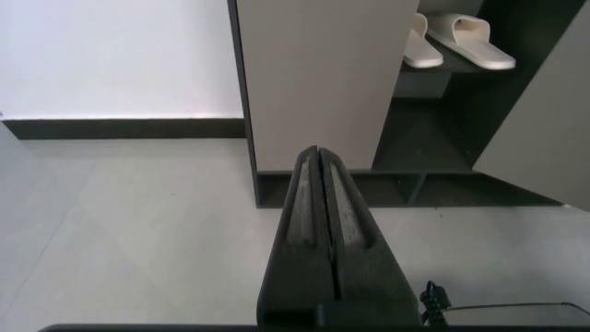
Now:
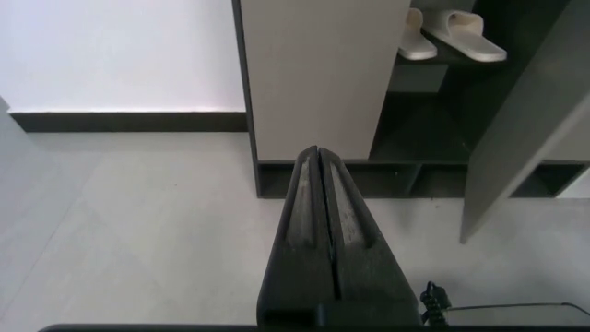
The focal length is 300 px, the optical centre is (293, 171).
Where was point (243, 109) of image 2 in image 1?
[241, 115]
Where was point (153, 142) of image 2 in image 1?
[150, 149]
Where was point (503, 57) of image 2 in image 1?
[512, 65]
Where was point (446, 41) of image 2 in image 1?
[452, 48]
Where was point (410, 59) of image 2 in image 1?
[415, 67]
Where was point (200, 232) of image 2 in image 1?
[198, 244]
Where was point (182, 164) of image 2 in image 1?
[179, 172]
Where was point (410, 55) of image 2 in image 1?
[415, 63]
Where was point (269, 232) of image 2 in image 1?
[269, 243]
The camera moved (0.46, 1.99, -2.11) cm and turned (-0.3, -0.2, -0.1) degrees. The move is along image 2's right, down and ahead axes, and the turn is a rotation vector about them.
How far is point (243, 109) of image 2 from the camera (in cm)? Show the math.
In image 1: (241, 115)
Lens distortion: small
With the camera's turn undone = (241, 115) rotated by (0.3, 0.2, 0.1) degrees = (242, 113)
Parallax in y = 113 − 109 = 4 px, too small to triangulate
Depth ≈ 97.0 cm
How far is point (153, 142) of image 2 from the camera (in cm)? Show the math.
In image 1: (150, 149)
Lens distortion: small
With the camera's turn undone = (150, 149) rotated by (0.3, 0.2, 0.1) degrees = (151, 147)
Parallax in y = 147 − 142 = 5 px, too small to triangulate
Depth ≈ 97.4 cm
